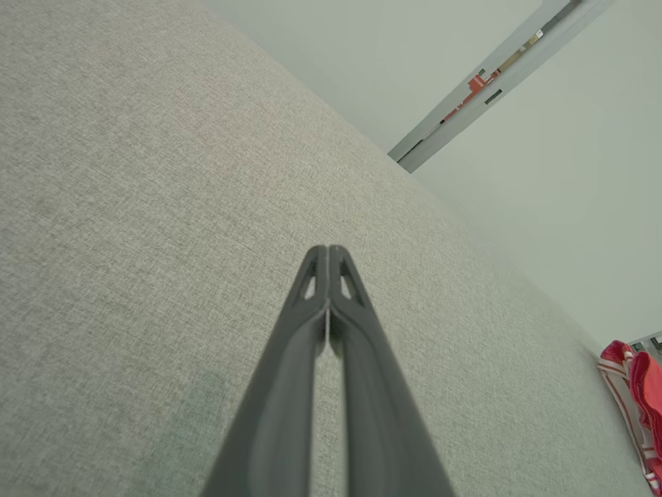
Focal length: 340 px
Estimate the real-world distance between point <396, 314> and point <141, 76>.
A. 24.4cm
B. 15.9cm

A

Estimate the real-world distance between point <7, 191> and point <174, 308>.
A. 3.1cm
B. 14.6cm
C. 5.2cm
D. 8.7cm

D

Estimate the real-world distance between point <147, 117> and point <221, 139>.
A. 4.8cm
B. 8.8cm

A

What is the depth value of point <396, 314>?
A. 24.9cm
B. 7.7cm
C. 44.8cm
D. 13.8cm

A

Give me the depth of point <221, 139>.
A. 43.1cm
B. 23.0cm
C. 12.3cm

B

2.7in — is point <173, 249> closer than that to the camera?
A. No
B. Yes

A

